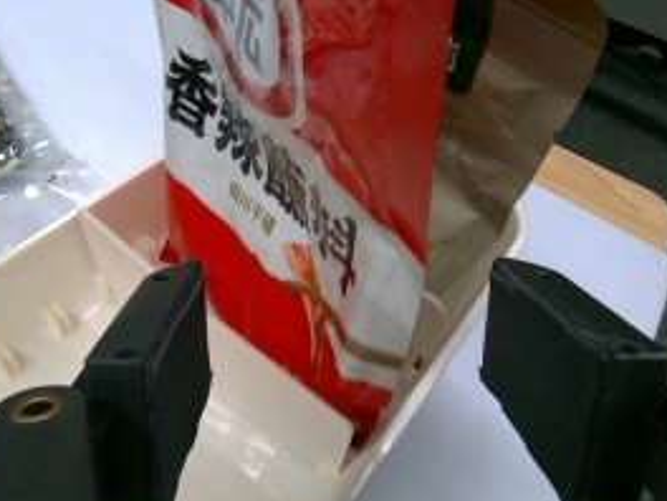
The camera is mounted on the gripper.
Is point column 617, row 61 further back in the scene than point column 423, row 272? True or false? true
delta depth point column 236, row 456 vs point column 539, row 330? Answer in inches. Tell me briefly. 4.9 inches.
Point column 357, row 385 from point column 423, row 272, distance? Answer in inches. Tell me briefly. 2.1 inches
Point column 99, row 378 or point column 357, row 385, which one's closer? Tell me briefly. That's point column 99, row 378.
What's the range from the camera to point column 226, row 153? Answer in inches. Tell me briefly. Close to 7.2 inches.
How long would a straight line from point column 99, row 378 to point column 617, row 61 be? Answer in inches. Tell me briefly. About 81.8 inches.
